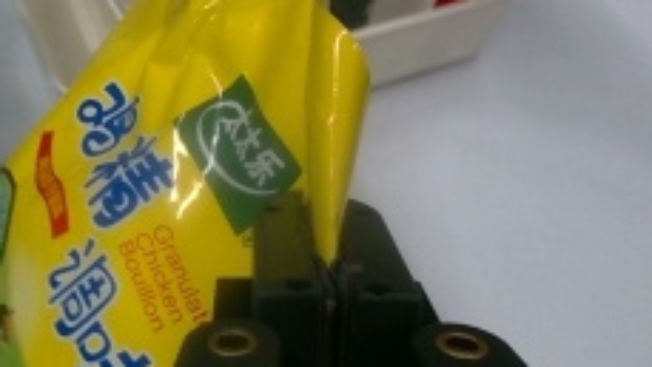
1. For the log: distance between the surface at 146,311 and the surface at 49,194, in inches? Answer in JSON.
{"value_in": 2.1}
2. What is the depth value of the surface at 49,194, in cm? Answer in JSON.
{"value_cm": 13.9}
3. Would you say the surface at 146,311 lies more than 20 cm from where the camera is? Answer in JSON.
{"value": false}
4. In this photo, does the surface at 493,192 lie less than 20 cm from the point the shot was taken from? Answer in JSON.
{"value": false}
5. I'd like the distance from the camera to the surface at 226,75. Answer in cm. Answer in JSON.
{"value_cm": 11.6}
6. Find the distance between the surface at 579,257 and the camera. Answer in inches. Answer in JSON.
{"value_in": 10.8}
